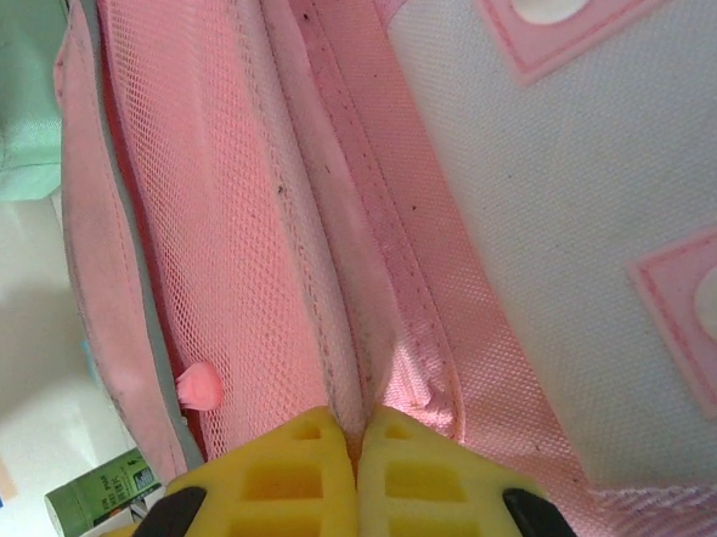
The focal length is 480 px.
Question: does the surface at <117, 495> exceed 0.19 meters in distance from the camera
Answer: Yep.

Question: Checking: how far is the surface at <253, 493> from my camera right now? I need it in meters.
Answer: Looking through the camera, the surface at <253, 493> is about 0.07 meters away.

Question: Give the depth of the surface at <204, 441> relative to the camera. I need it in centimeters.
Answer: The surface at <204, 441> is at a depth of 14 centimeters.

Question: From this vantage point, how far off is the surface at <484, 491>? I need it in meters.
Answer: The surface at <484, 491> sits 0.06 meters from the camera.

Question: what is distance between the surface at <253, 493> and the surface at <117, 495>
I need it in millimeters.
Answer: The distance of the surface at <253, 493> from the surface at <117, 495> is about 482 millimeters.

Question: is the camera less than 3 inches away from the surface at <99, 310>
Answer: Nope.

